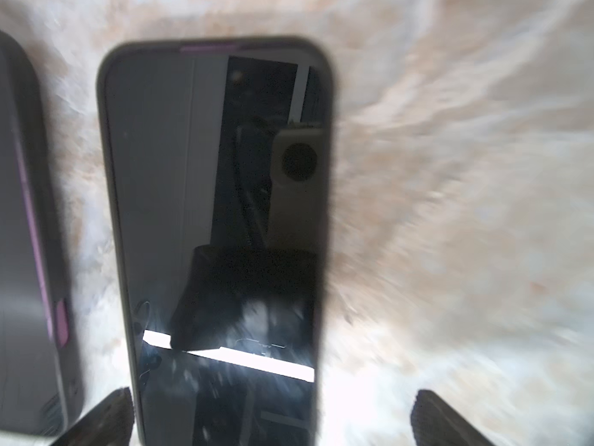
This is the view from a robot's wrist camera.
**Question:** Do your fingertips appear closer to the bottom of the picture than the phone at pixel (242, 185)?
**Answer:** Yes.

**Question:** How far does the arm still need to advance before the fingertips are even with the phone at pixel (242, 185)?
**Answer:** The phone at pixel (242, 185): 0.034 meters.

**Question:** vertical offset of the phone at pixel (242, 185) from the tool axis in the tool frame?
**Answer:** You'd move 0.060 meters up.

